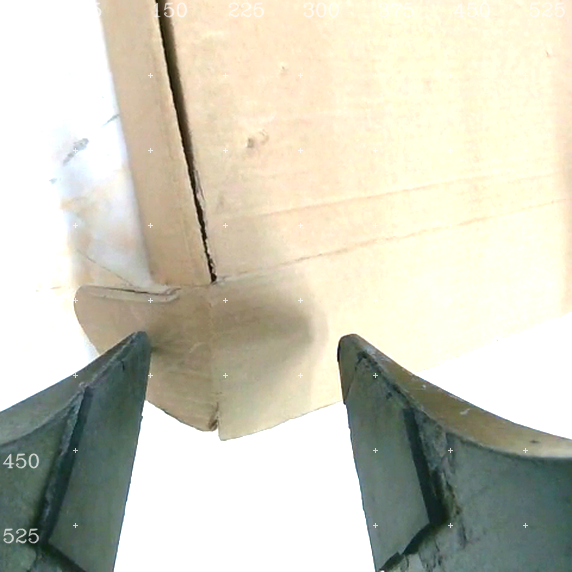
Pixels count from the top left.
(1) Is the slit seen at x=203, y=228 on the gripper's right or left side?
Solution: Looks like left.
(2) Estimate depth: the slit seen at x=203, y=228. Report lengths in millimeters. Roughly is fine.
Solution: Around 132 mm.
